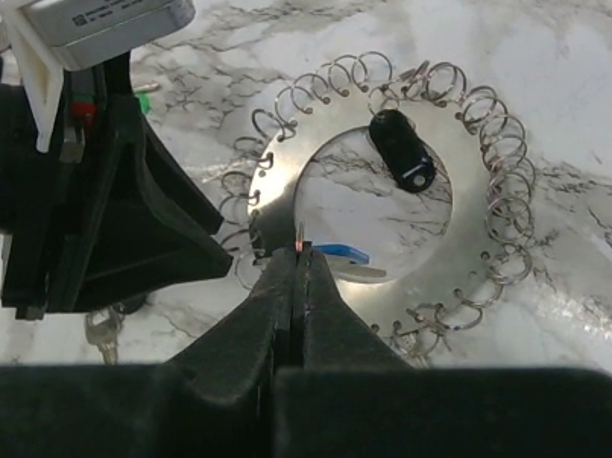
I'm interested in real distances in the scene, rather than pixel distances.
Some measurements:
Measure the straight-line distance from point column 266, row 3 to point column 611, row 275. Around 25.2cm.
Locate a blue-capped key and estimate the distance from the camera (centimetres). column 347, row 254, 31.8cm
